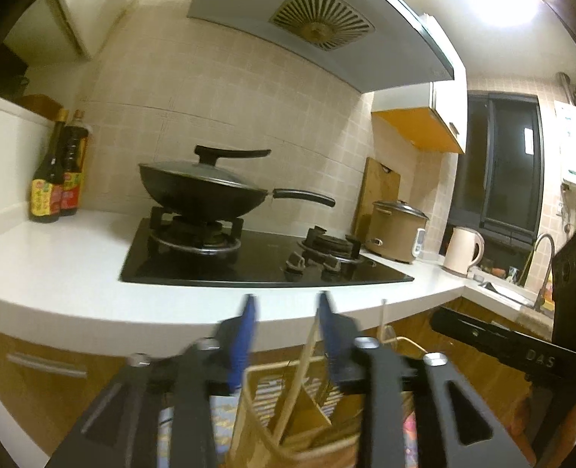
Which of the two, pixel <175, 342> or pixel <442, 227>, is further from the camera? Tell me briefly.

It's pixel <442, 227>.

How far from the camera would you say pixel <225, 183> is? Tell me briefly.

Depth: 39.0 cm.

From where this photo was taken, how far away is pixel <249, 253>? Tell me briefly.

Depth: 51.1 cm.

Which of pixel <257, 241> and pixel <428, 241> is the camera farther from? Tell me briefly.

Pixel <428, 241> sits farther back.

What's the camera depth reading for pixel <448, 163>? Tell me briefly.

About 120.8 cm from the camera.

Measure the straight-line distance from pixel <225, 183> to pixel <442, 227>. Tell me briefly.

My estimate is 150.3 cm.

Find the real distance, not the image one, between pixel <249, 253> and pixel <175, 342>. Tell me briefly.

Around 31.3 cm.

